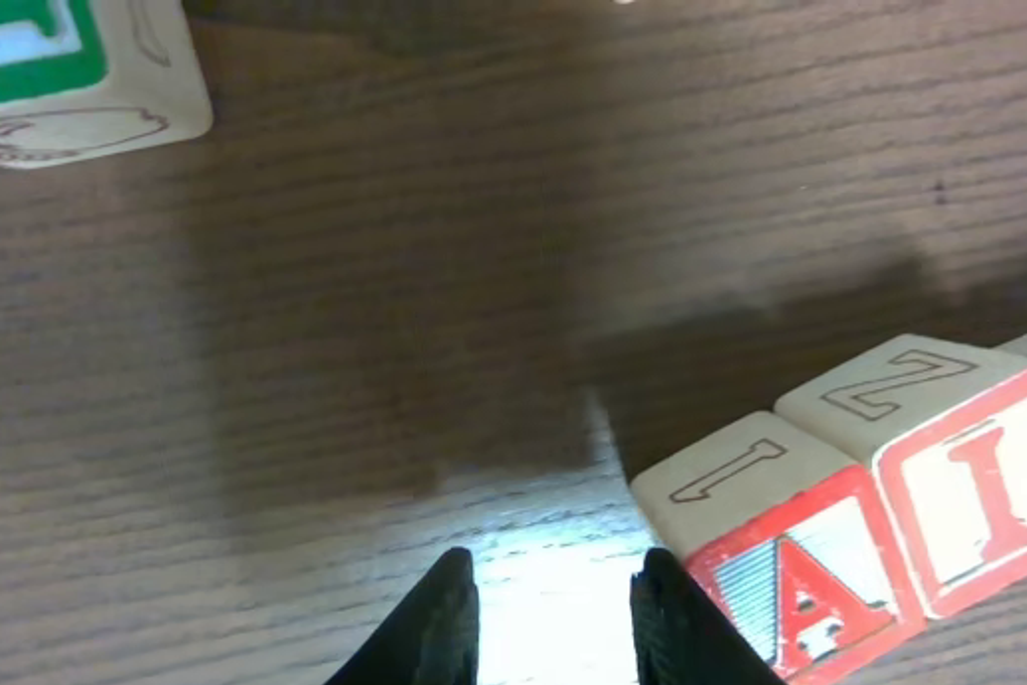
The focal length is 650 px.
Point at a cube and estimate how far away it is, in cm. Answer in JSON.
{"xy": [940, 410], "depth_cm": 8.9}
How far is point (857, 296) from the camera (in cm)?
11.7
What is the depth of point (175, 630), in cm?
10.9
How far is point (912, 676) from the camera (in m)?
0.133
